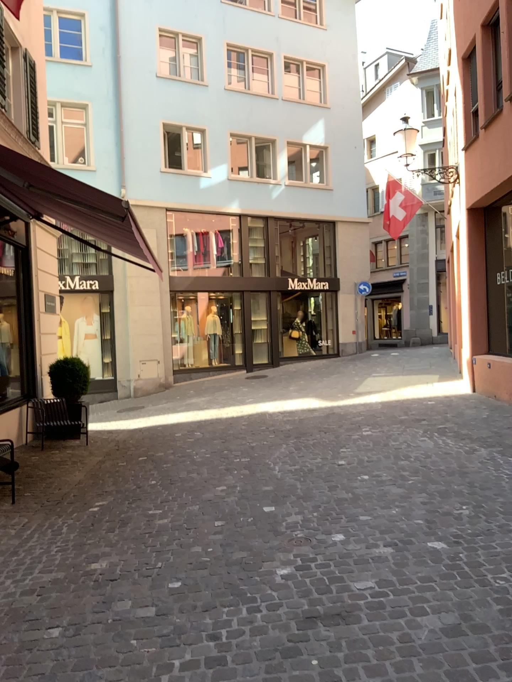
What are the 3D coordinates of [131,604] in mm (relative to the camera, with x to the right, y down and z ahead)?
(-647, 1362, 2922)

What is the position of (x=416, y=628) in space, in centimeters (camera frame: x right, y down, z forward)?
(68, 124, 245)

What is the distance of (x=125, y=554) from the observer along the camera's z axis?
3.66 m

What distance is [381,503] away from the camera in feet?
13.7

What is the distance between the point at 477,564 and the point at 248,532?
1.47 metres

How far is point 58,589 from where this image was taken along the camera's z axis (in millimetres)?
3217

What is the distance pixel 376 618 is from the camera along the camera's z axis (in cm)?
256

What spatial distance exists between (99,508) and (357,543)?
2.31m

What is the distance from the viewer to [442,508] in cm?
394

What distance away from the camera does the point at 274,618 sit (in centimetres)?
264

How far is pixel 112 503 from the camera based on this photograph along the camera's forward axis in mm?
4852

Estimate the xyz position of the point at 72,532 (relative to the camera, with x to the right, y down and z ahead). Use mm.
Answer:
(-1358, 1424, 4188)

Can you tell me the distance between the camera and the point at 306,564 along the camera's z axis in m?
3.20

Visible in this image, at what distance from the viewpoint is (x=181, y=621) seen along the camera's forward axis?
270 centimetres
